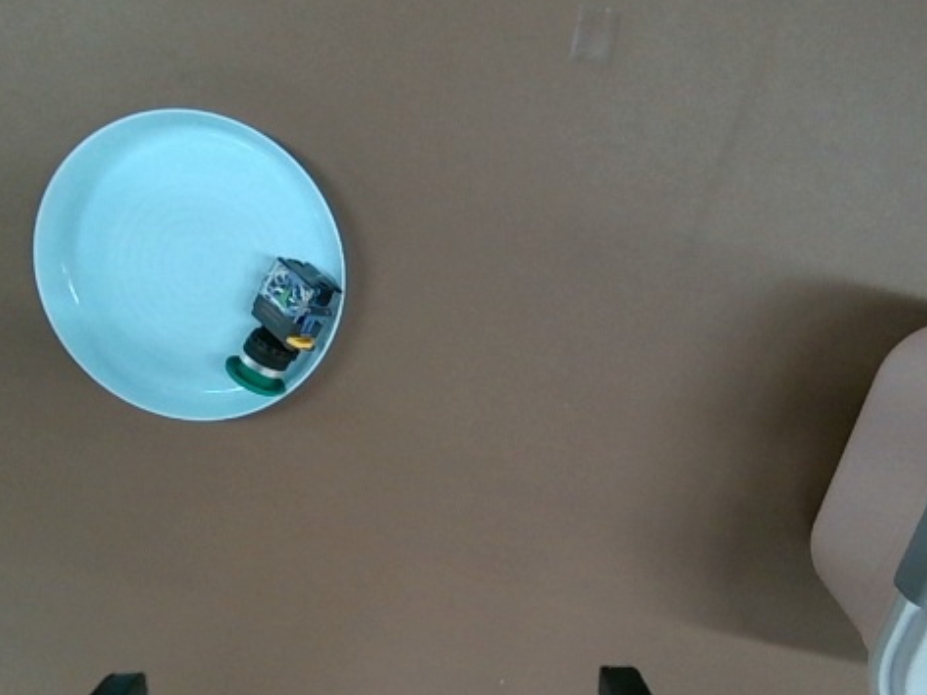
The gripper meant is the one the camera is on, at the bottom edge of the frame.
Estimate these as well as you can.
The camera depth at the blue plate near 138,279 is 468 mm.
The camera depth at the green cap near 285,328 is 441 mm.
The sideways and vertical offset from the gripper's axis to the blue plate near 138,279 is 168 mm left and 106 mm up.
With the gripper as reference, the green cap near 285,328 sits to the left.
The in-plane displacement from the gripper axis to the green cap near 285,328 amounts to 72 mm left and 76 mm up.
